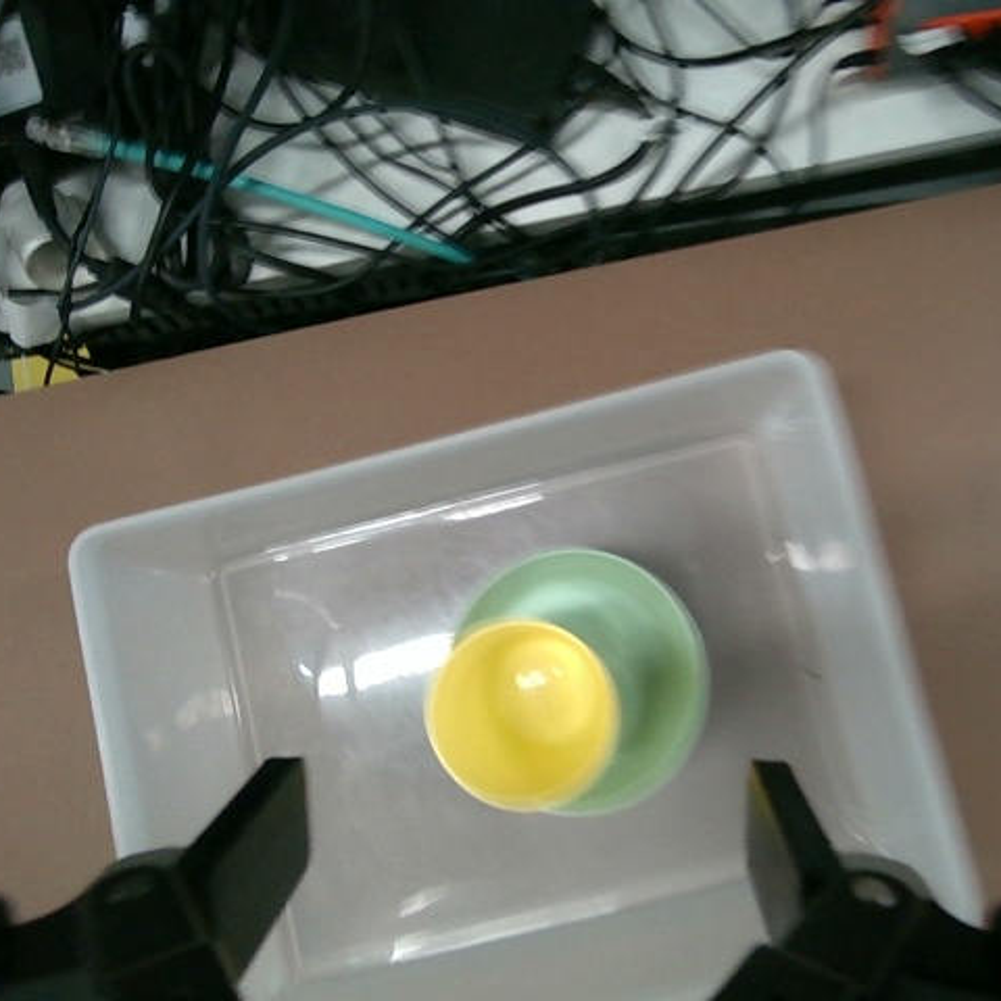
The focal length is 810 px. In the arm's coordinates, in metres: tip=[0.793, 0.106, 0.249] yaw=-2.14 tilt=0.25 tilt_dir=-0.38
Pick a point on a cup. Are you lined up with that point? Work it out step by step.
Cup: at (520, 722)
Spot straight below the gripper: (570, 733)
Offset right in the picture ≈ -0.020 m
Offset up in the picture ≈ 0.004 m
Picture right, in the arm's axes = (cos(yaw), sin(yaw)) = (cos(-2.14), sin(-2.14)) = (-0.539, -0.842)
Picture up, in the arm's axes = (-sin(yaw), cos(yaw)) = (0.842, -0.539)
Move = offset right × picture right + offset up × picture up = -0.020 × (-0.539, -0.842) + 0.004 × (0.842, -0.539) = (0.014, 0.015) m
Goal = tip + move = (0.793, 0.106) + (0.014, 0.015) = (0.807, 0.121) m
Length of the move = √(0.014² + 0.015²) = 0.021 m
Lined up (within 0.02 m)? 0.021 ≥ 0.02, so no
